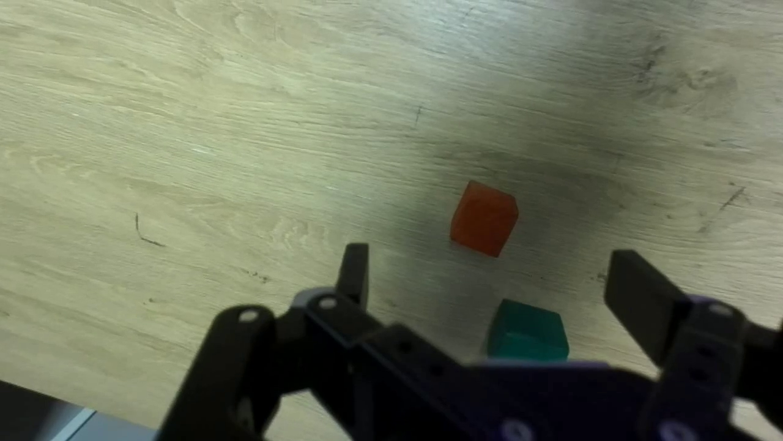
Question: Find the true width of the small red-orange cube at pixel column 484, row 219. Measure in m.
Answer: To fit around the small red-orange cube at pixel column 484, row 219, the fingers should spread 0.04 m.

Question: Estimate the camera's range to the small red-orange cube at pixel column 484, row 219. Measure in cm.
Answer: From where the picture was taken, the small red-orange cube at pixel column 484, row 219 is about 34 cm away.

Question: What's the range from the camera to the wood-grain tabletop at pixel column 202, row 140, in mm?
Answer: Looking through the camera, the wood-grain tabletop at pixel column 202, row 140 is about 384 mm away.

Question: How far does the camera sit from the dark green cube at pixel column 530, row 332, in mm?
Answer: In camera coordinates, the dark green cube at pixel column 530, row 332 has a depth of 356 mm.

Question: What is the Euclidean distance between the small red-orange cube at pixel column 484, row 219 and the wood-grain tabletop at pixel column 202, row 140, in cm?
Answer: The distance separating the small red-orange cube at pixel column 484, row 219 and the wood-grain tabletop at pixel column 202, row 140 is roughly 25 cm.

